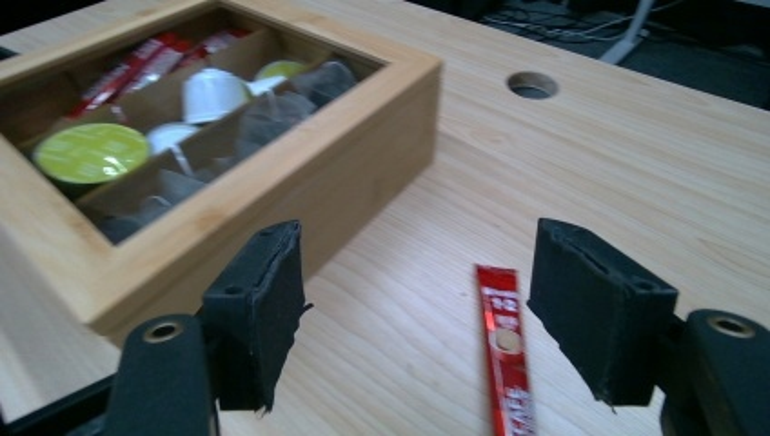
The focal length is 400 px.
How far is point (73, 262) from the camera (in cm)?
15.4
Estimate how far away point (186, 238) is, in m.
0.161
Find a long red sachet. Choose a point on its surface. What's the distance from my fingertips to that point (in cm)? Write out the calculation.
Where the fingertips would meet: at (415, 241), depth: about 11.2 cm
Long red sachet: at (498, 278), depth: about 24.0 cm
Ahead = object depth - fingertip depth = 24.0 - 11.2 = 12.8 cm
Right of the fingertips: about 6.1 cm
Down from the fingertips: about 3.1 cm
Straight-line distance = sqrt(ahead^2 + right^2 + down^2) = sqrt(12.8^2 + 6.1^2 + 3.1^2) = 14.5 cm
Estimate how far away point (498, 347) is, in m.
0.210
